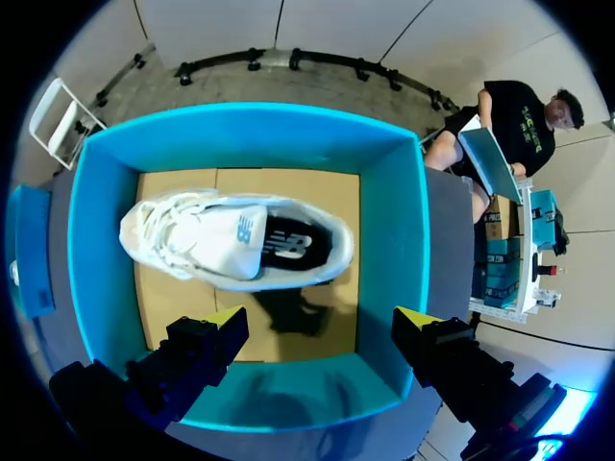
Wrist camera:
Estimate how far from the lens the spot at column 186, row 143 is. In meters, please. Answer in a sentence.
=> In camera coordinates, the spot at column 186, row 143 has a depth of 0.166 m.
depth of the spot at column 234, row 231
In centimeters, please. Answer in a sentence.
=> The spot at column 234, row 231 lies at roughly 16.4 cm from the camera.
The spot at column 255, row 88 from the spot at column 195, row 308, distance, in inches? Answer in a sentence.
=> The Euclidean distance from the spot at column 255, row 88 to the spot at column 195, row 308 measures 54.0 in.
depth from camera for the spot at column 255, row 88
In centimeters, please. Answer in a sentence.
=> Along the camera's viewing axis, the spot at column 255, row 88 is 103.0 cm out.
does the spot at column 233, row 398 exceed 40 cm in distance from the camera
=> no
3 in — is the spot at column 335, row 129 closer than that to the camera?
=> no
